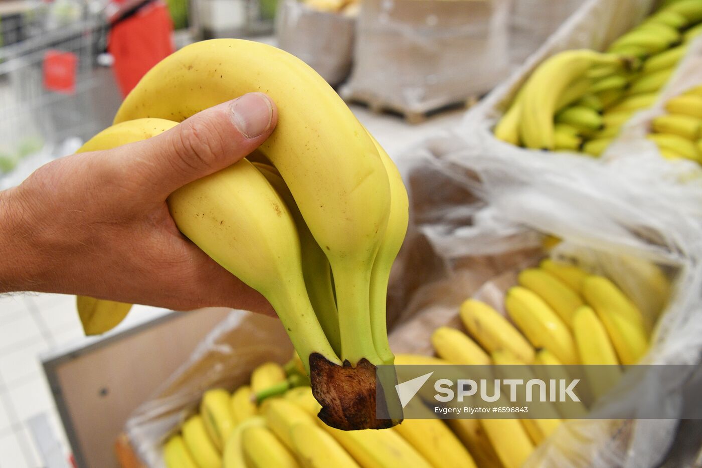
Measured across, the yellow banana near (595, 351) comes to 3.7 centimeters.
